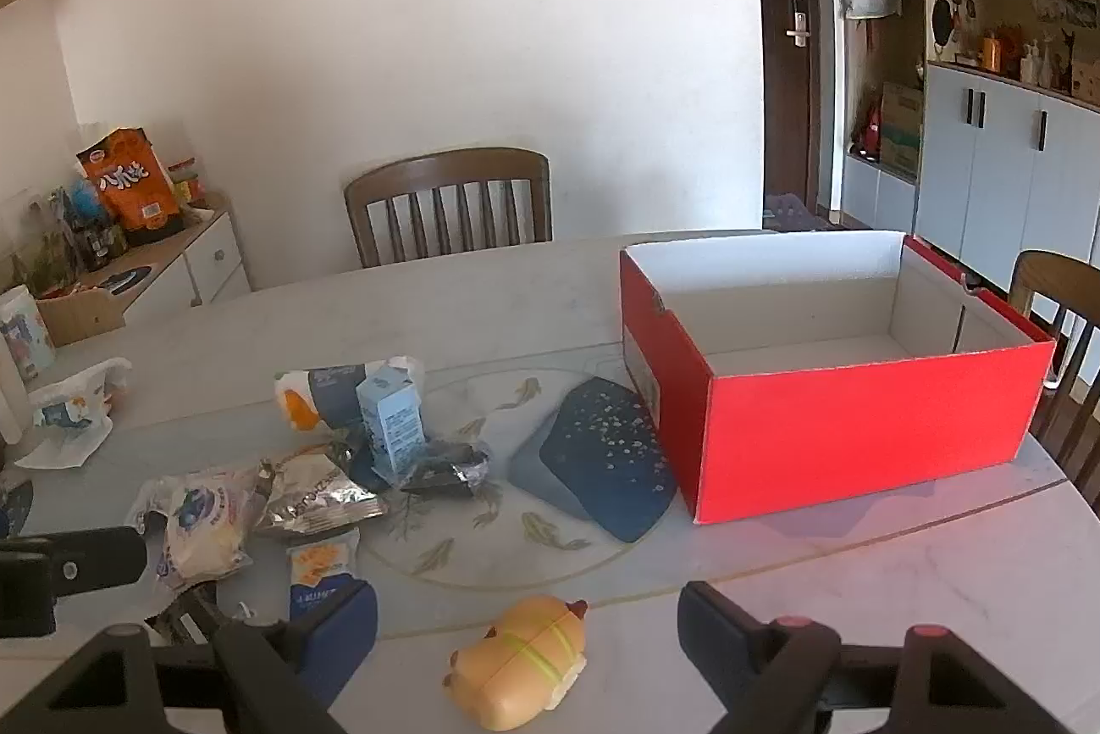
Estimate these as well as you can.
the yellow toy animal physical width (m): 0.05
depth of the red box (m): 0.32
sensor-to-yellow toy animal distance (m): 0.26
